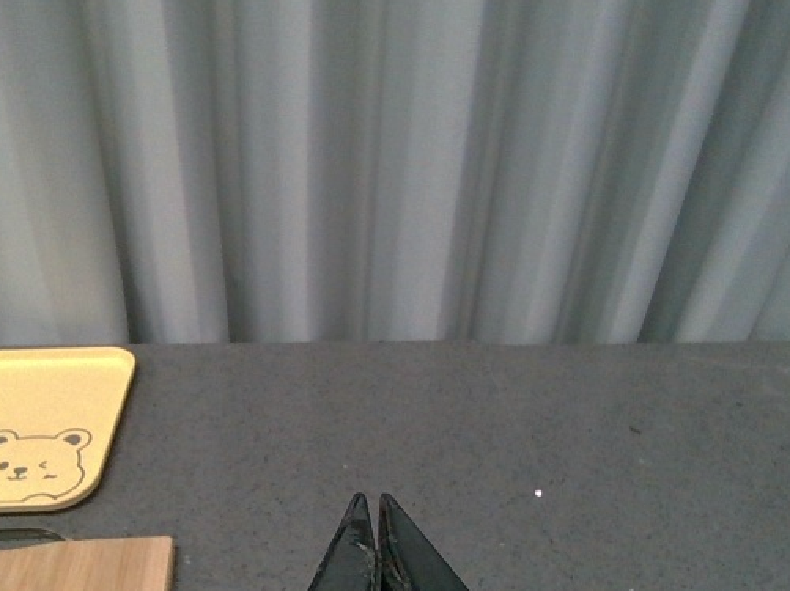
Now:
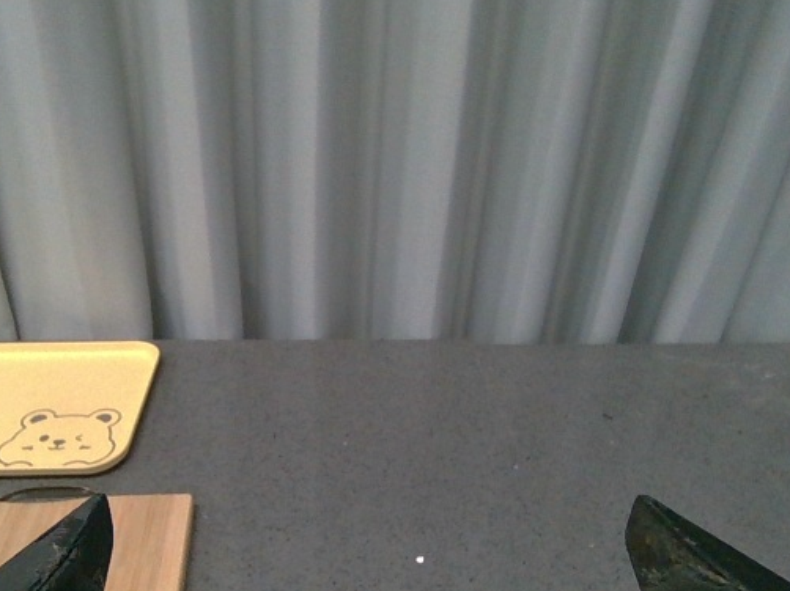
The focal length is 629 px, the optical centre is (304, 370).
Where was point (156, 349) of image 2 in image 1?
[131, 356]
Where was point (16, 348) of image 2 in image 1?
out of view
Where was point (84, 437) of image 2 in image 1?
[49, 464]
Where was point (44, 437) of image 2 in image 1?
[4, 465]
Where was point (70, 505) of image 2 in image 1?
[30, 553]
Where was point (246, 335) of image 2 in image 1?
[232, 337]
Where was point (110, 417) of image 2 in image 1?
[80, 438]
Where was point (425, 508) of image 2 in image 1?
[440, 547]
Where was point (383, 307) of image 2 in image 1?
[382, 305]
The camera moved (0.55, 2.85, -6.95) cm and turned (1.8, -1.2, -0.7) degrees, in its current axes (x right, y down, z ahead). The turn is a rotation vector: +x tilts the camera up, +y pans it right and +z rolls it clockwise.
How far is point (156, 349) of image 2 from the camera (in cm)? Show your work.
Same point in image 1: (131, 356)
Lens distortion: small
With the camera's turn undone = (131, 356) rotated by (-1.8, 1.2, 0.7) degrees = (145, 374)
Disparity in y = 374 − 349 = 25 px
Pixels from centre = 374 − 370 = 4 px
Depth = (focal length × move down − pixels from centre × move ahead) ÷ disparity = (629 × 2.85 − 4 × (-6.95)) ÷ 25 = (1792.65 − (-27.8)) ÷ 25 = 1820.45 ÷ 25 = 72.8 cm
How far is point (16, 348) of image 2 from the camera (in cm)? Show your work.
Same point in image 1: out of view, so can't triangulate
Depth by eye ≈ 72.8 cm
